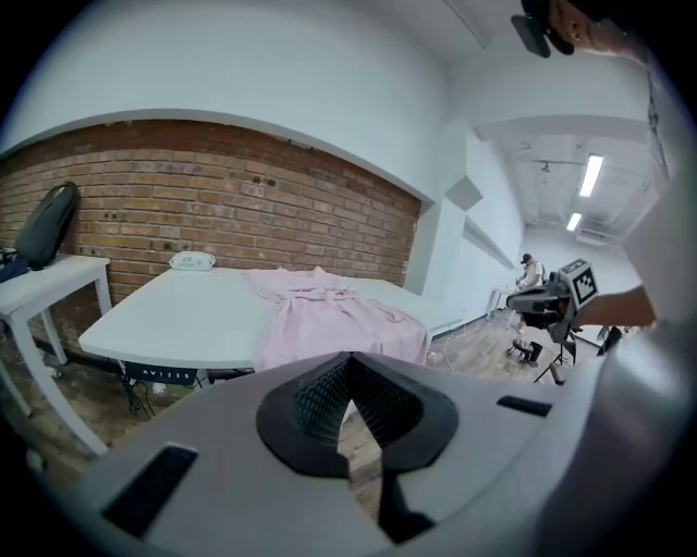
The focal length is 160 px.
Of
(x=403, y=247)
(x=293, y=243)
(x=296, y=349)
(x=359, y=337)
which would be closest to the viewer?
(x=296, y=349)

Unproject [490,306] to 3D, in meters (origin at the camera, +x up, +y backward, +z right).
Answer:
(-0.730, -3.094, 3.355)

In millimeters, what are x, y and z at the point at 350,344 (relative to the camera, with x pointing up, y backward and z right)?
(-152, -341, 5)

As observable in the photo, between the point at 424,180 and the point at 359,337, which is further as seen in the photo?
the point at 424,180

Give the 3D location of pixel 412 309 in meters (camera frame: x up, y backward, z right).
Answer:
(-0.144, -0.653, 0.270)

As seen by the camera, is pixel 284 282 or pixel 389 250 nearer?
pixel 284 282

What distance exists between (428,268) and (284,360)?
112.2cm

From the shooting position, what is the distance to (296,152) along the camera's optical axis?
683mm

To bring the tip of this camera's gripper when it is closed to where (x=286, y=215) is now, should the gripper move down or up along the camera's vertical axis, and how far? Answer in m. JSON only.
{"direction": "up", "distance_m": 0.349}

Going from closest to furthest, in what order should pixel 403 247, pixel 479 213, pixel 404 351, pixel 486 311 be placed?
1. pixel 404 351
2. pixel 403 247
3. pixel 479 213
4. pixel 486 311

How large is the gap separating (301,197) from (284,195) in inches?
3.25

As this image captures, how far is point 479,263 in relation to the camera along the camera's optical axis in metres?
2.107

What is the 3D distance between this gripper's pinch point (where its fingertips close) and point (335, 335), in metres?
0.261

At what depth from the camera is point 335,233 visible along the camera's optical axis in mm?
909

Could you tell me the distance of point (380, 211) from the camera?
101.8cm

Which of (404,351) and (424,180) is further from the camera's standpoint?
(424,180)

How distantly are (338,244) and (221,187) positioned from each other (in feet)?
2.168

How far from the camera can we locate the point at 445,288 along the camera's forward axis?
4.264 ft

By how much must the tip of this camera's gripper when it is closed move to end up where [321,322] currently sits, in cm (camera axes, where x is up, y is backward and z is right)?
(-6.3, -28.0, -7.3)

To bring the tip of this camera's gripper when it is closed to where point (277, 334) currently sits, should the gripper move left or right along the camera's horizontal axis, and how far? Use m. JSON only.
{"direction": "left", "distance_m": 0.153}

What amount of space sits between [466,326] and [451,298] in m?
1.108

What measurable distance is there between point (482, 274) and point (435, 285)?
1.925 meters

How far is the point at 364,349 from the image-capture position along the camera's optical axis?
34.8 cm

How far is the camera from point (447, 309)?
29.23 inches

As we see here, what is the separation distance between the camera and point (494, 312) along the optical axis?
341.1 centimetres

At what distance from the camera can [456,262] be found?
5.550 ft

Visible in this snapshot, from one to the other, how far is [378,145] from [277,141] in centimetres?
52.2
